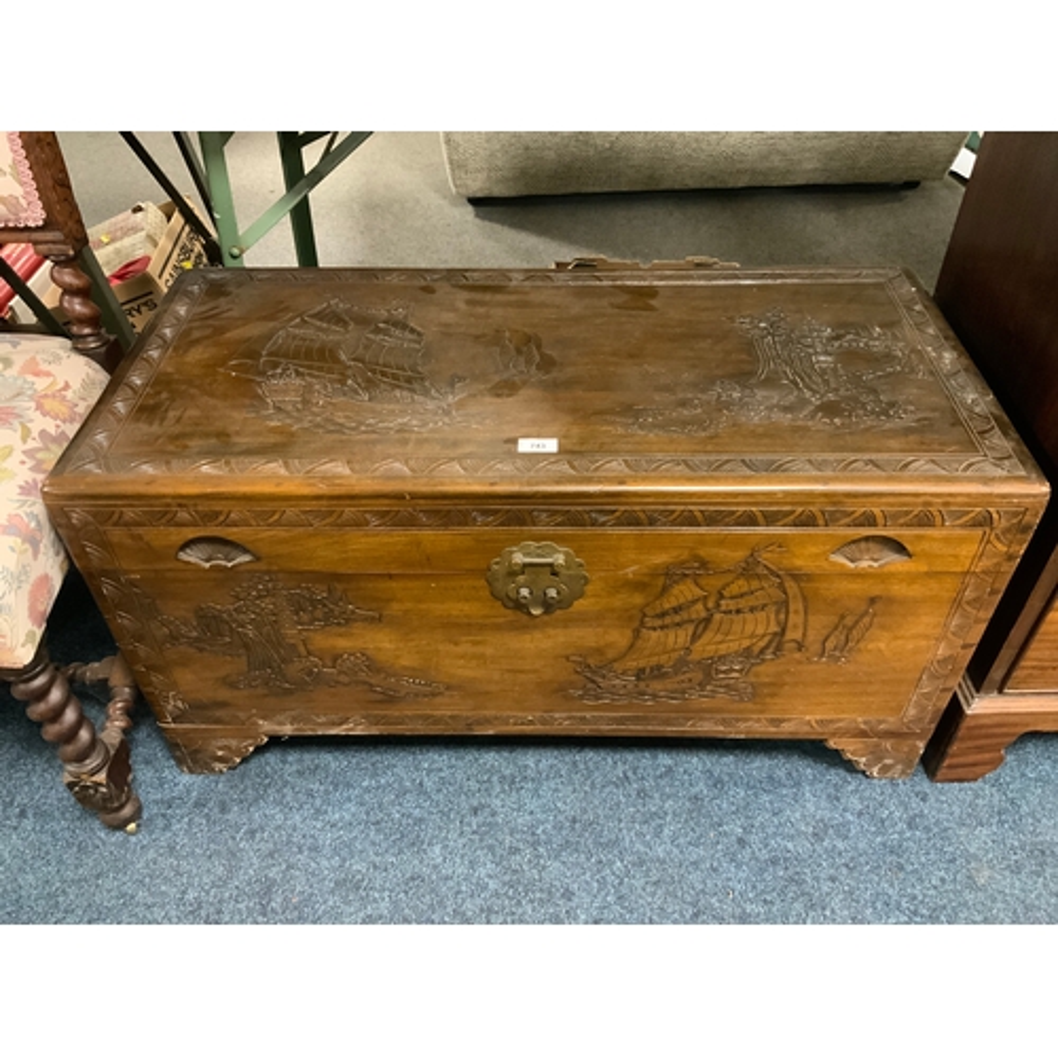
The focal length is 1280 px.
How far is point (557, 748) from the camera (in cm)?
159.8
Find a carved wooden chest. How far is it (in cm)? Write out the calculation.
Pixel: (546, 504)
Edges: (47, 496), (1037, 513)
Size in pixels = sqrt((1037 - 47)**2 + (513 - 496)**2) = 990 px
True size ~ 105.7 cm
Depth = focal length * true size / size in pixels = 1280 * 105.7 / 990 = 136.7 cm
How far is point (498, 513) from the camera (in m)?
1.281
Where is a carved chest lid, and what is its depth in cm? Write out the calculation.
Pixel: (540, 388)
Edges: (100, 405), (980, 388)
Size in pixels = sqrt((980 - 100)**2 + (405 - 388)**2) = 880 px
True size ~ 94.4 cm
Depth = focal length * true size / size in pixels = 1280 * 94.4 / 880 = 137.3 cm
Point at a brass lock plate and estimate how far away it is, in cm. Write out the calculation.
Pixel: (538, 578)
Edges: (487, 578), (587, 578)
Size in pixels = 587 - 487 = 100 px
True size ~ 10.3 cm
Depth = focal length * true size / size in pixels = 1280 * 10.3 / 100 = 131.8 cm
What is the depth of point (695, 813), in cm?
153.2
